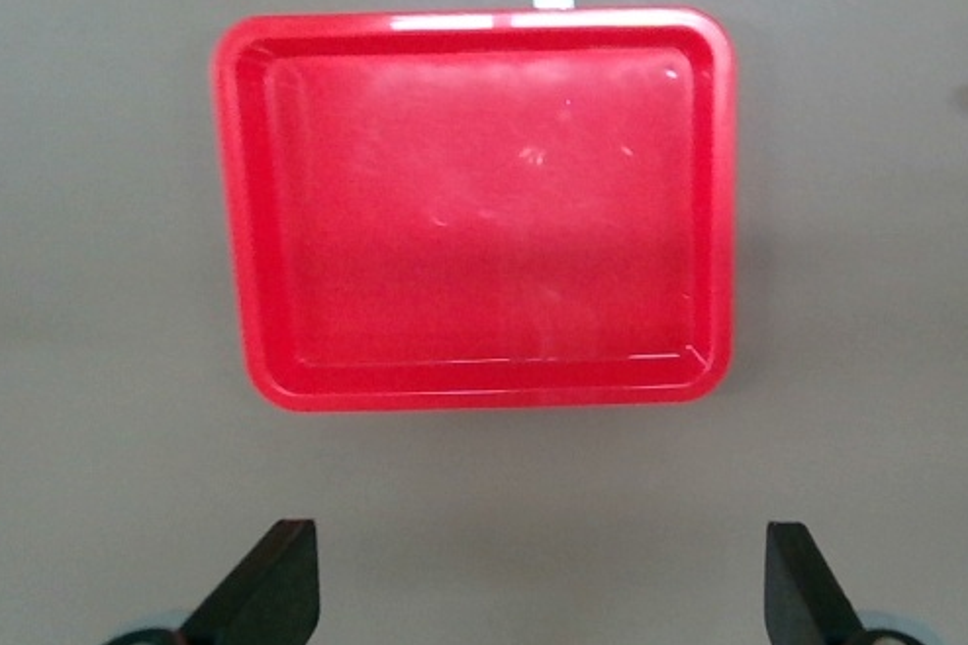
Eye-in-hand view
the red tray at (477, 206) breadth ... 0.33 meters
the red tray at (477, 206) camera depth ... 0.52 meters
